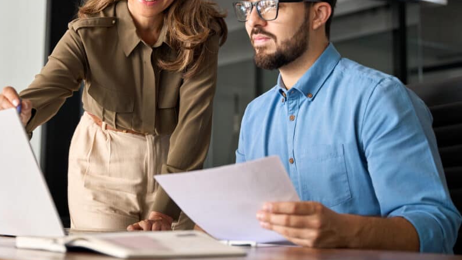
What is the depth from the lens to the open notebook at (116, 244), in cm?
83.9
